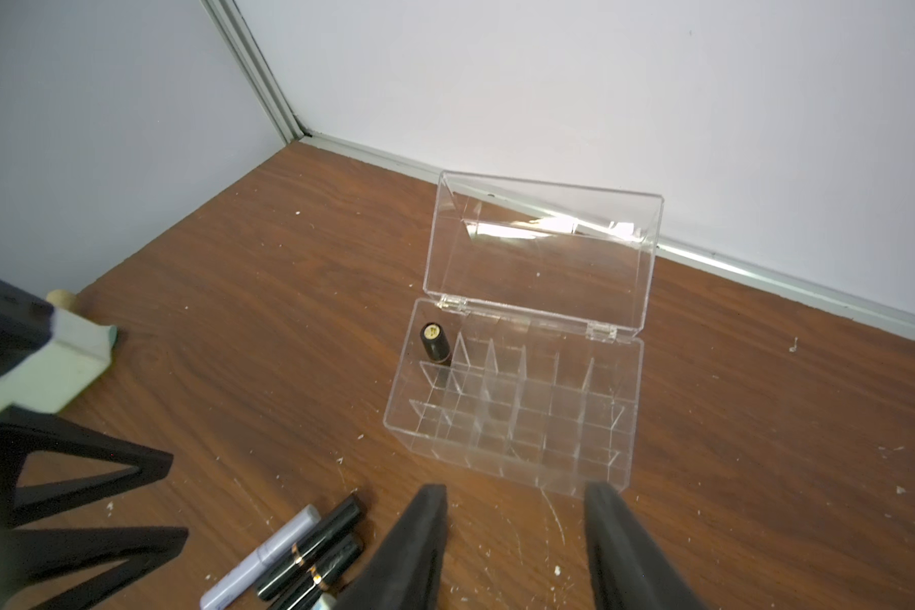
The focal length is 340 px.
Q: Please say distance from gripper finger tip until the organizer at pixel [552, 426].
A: Roughly 23.8 centimeters.
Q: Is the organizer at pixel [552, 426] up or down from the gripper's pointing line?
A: Down.
